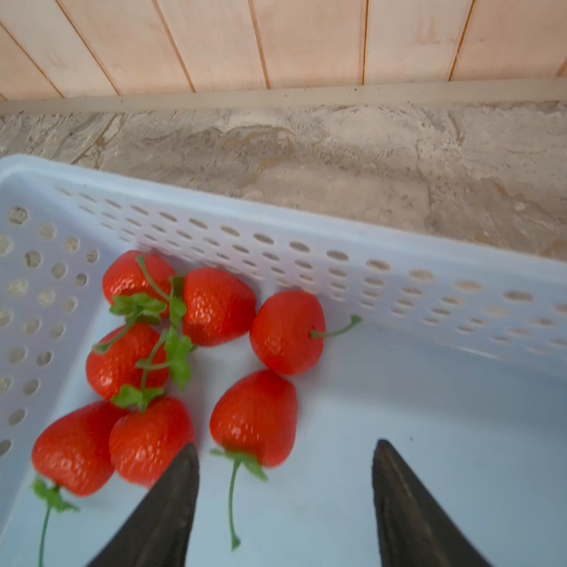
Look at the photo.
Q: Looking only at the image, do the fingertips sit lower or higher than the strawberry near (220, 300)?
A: lower
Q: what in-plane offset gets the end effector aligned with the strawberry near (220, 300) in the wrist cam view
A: left: 36 millimetres; up: 8 millimetres
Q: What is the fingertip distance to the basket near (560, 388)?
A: 140 millimetres
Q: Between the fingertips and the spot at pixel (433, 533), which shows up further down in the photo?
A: the spot at pixel (433, 533)
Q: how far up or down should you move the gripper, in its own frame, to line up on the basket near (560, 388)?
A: down: 23 millimetres
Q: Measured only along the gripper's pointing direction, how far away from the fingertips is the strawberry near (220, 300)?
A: 76 millimetres
